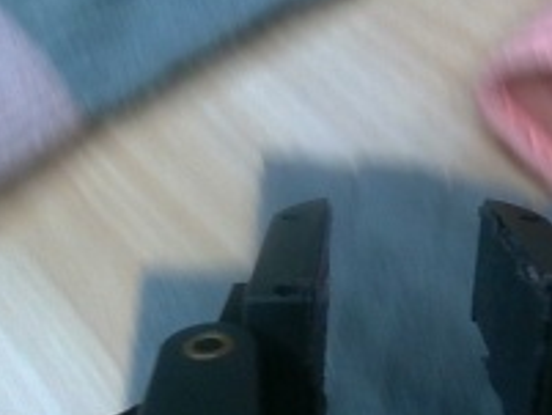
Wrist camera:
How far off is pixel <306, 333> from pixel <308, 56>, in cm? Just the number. 12.6
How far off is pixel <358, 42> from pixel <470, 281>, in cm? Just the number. 8.4
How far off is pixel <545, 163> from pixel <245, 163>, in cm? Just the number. 8.1
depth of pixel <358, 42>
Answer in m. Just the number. 0.185
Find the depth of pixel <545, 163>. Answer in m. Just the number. 0.147
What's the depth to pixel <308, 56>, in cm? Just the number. 18.5
